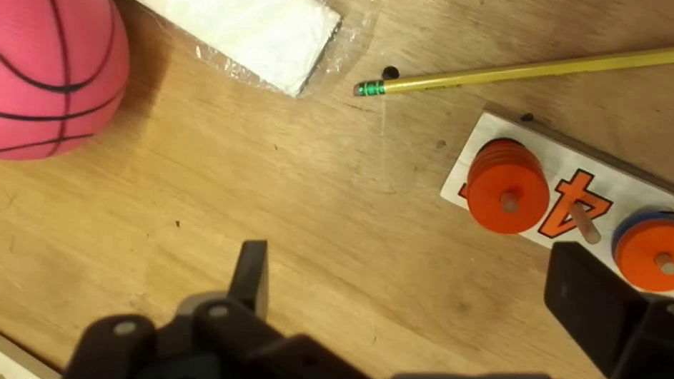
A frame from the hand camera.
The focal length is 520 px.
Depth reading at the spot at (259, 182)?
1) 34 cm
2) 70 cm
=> 1
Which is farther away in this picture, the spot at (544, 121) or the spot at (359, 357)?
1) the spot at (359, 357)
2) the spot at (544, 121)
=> 1
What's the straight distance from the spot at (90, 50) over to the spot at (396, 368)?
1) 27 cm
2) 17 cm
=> 1
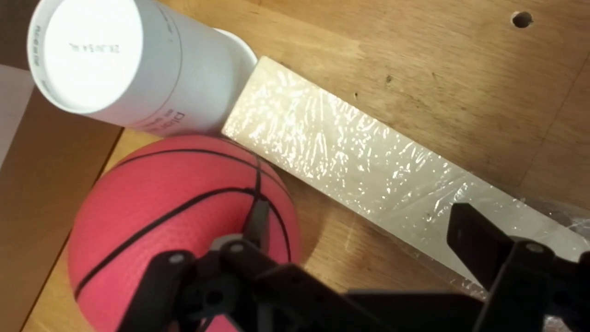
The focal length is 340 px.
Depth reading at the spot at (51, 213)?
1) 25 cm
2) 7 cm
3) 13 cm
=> 1
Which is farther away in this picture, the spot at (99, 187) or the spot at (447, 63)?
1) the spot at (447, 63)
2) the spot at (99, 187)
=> 1
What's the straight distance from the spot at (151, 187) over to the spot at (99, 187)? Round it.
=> 3 cm
